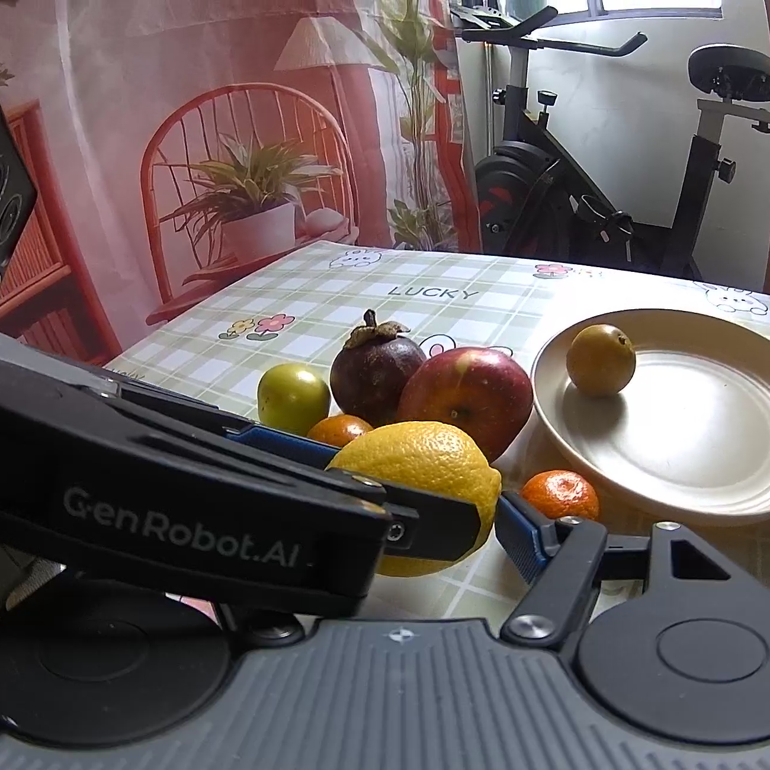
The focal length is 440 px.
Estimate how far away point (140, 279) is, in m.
0.626
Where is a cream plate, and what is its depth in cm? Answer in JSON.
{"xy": [718, 431], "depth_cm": 20.6}
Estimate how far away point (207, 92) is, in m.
0.570
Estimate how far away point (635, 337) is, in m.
0.284
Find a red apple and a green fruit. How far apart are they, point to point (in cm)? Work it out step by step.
Red apple: pixel (478, 391), depth ≈ 20.0 cm
Green fruit: pixel (294, 399), depth ≈ 24.9 cm
Gap across the image ≈ 9.7 cm
Depth gap = 24.9 - 20.0 = 4.9 cm
Total distance = √(gap across the image² + depth gap²) = √(9.7² + 4.9²) = 10.9 cm
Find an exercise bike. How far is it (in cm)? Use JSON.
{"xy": [541, 207], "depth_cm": 111.0}
